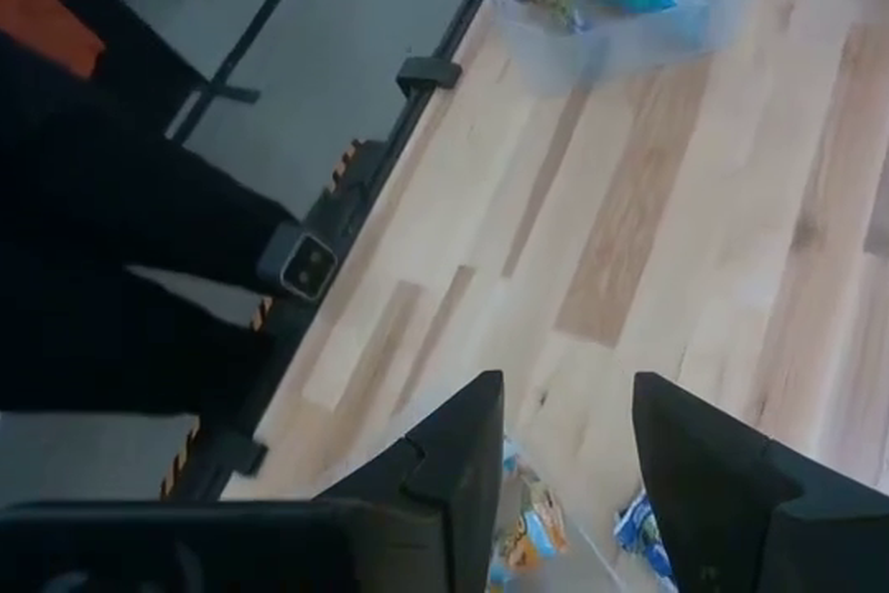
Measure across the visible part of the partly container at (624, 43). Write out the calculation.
Real size ≈ 17.3 cm
Opposite edges: (509, 46), (720, 46)
Apparent size = 720 - 509 = 211 px
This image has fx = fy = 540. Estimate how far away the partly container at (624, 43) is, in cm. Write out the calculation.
Distance from the camera = focal length × real size / apparent size = 540 × 17.3 / 211 = 44.3 cm
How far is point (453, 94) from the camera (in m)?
0.482
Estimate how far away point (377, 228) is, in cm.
44.5
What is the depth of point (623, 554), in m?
0.316
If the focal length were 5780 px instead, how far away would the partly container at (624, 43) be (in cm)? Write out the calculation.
Distance from the camera = focal length × real size / apparent size = 5780 × 17.3 / 211 = 473.9 cm
